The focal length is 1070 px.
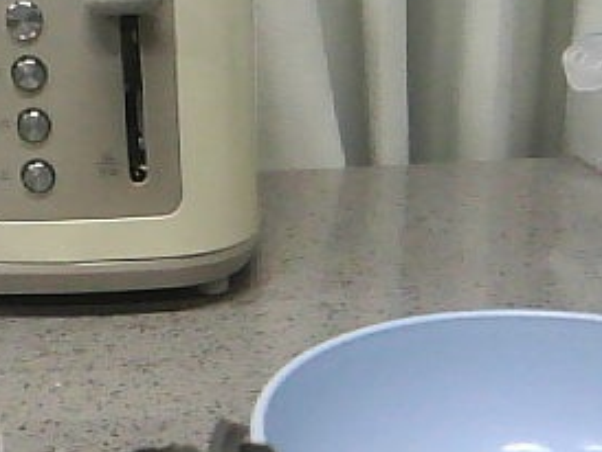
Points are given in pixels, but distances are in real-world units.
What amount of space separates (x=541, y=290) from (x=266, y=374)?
147mm

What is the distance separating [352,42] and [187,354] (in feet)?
1.150

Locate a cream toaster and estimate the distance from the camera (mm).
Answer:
(77, 75), 417 mm

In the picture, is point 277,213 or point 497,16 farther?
point 497,16

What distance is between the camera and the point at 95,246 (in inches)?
17.23

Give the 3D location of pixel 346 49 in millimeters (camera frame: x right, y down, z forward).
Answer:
(29, -115, 711)

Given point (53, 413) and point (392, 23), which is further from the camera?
point (392, 23)

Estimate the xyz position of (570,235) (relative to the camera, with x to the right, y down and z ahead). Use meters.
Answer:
(0.134, 0.005, 0.557)

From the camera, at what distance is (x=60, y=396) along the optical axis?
37.9cm

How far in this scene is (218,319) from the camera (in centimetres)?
45.0

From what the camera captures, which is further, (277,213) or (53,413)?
(277,213)

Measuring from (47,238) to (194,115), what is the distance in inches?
3.10

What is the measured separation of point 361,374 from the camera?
0.285 meters

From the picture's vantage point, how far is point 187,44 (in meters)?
0.422

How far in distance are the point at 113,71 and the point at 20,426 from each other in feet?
0.475

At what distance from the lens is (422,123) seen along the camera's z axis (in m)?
0.738

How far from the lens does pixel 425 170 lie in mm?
702

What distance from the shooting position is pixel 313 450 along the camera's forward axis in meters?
0.266
